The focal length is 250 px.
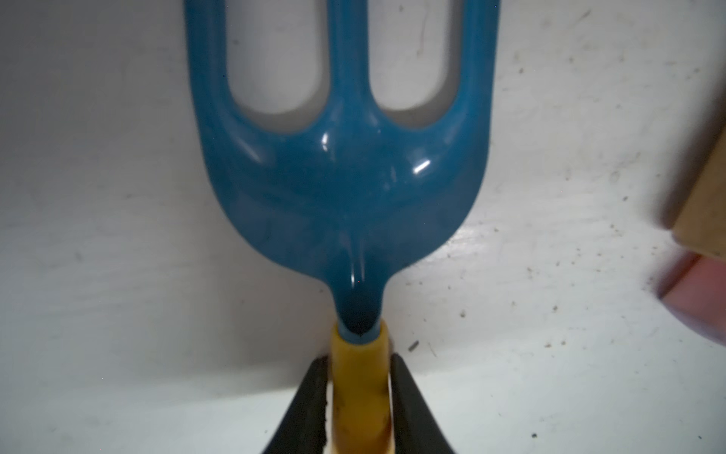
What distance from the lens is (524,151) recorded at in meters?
0.072

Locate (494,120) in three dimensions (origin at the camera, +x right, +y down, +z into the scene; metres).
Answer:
(0.037, -0.025, 0.068)

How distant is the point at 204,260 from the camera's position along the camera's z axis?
2.93 inches

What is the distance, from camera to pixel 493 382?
105mm

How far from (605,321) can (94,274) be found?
0.174 m

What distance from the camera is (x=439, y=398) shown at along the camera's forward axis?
0.105 meters

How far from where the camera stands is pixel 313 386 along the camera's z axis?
7.7 cm

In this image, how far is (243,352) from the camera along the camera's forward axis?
3.45 inches

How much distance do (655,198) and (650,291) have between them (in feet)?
0.122

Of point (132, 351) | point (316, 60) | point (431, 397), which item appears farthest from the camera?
point (431, 397)

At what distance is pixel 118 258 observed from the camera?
7.1 centimetres

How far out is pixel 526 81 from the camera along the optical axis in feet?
0.215

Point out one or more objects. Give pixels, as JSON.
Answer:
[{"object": "rake", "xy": [345, 188]}]

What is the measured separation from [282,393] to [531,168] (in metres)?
0.111

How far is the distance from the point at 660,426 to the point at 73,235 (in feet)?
0.836

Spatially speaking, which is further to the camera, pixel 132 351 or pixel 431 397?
pixel 431 397

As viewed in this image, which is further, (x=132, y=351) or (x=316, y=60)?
(x=132, y=351)

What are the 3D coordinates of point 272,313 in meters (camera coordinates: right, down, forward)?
(-0.028, 0.028, 0.084)
